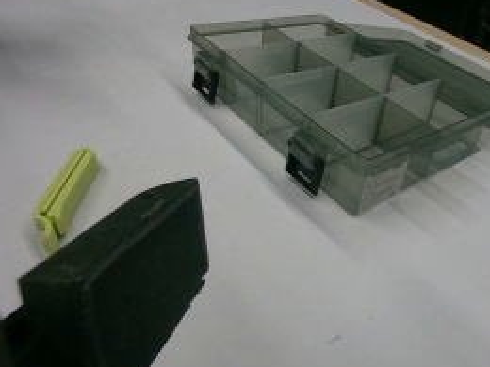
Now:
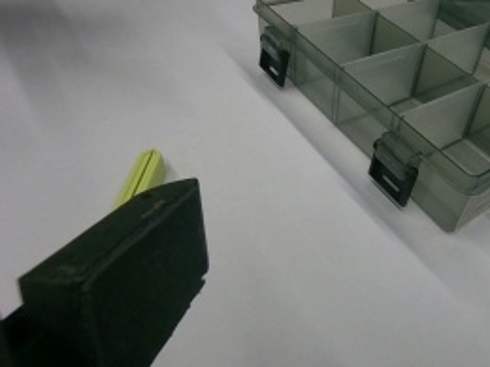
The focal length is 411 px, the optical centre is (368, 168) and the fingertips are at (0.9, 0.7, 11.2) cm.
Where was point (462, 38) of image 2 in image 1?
[372, 65]
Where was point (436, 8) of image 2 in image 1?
[352, 42]
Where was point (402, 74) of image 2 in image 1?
[319, 92]
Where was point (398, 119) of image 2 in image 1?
[308, 120]
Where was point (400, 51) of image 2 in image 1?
[316, 72]
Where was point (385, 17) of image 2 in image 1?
[305, 47]
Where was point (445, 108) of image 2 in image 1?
[352, 114]
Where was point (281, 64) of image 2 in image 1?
[212, 84]
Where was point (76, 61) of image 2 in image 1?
[13, 78]
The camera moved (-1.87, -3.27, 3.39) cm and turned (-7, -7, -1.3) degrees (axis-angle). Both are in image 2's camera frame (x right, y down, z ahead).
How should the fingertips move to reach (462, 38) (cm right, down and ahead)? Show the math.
In image 1: (372, 65)
Lens distortion: small
With the camera's turn undone = (372, 65) rotated by (7, 7, 1.3) degrees = (427, 9)
Shift in x = 427 - 462 = -35 px
Pixels from centre = 427 - 368 = 59 px
Depth = (focal length × move right - pixels from centre × move ahead) / shift = (411 × (-1.87) - 59 × 3.39) / (-35) = (-768.57 - 200.01) / (-35) = -968.58 / (-35) = 27.7 cm
Right of the camera = (x - centre x) × depth / focal length = (462 - 368) × 27.7 / 411 = 6.3 cm
Down from the camera = (y - centre y) × depth / focal length = (38 - 168) × 27.7 / 411 = -8.8 cm
Offset = (right, down, depth) - fingertips = (6.3, -8.8, 27.7) - (0.9, 0.7, 11.2) = (5.4, -9.5, 16.5) cm
Is that point where the fingertips would close? no
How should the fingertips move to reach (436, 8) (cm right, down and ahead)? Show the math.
In image 1: (352, 42)
Lens distortion: small
With the camera's turn undone = (352, 42) rotated by (7, 7, 1.3) degrees = (406, -16)
Shift in x = 406 - 436 = -30 px
Pixels from centre = 406 - 368 = 38 px
Depth = (focal length × move right - pixels from centre × move ahead) / shift = (411 × (-1.87) - 38 × 3.39) / (-30) = (-768.57 - 128.82) / (-30) = -897.39 / (-30) = 29.9 cm
Right of the camera = (x - centre x) × depth / focal length = (436 - 368) × 29.9 / 411 = 4.9 cm
Down from the camera = (y - centre y) × depth / focal length = (8 - 168) × 29.9 / 411 = -11.6 cm
Offset = (right, down, depth) - fingertips = (4.9, -11.6, 29.9) - (0.9, 0.7, 11.2) = (4.0, -12.3, 18.7) cm
Is that point where the fingertips would close? no
